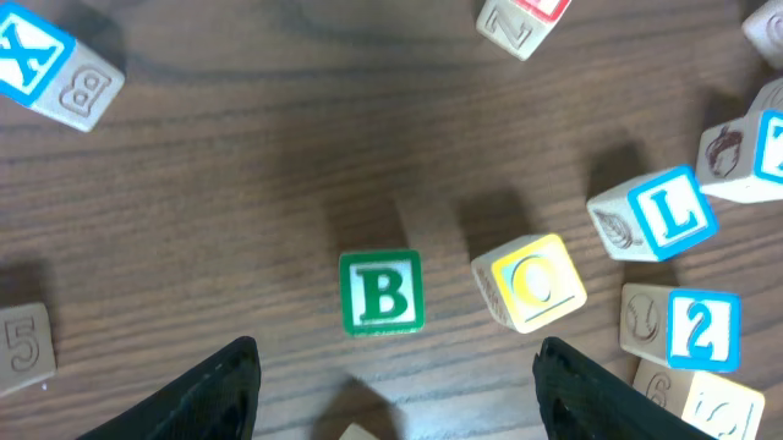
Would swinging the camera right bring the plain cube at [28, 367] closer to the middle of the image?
no
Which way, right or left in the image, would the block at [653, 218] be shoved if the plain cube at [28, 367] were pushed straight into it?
right
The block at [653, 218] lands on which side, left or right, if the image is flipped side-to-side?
left
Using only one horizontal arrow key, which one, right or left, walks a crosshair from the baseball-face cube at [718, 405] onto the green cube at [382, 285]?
left
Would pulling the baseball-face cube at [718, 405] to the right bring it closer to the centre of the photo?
no
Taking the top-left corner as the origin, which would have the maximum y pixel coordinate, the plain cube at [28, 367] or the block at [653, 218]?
the plain cube
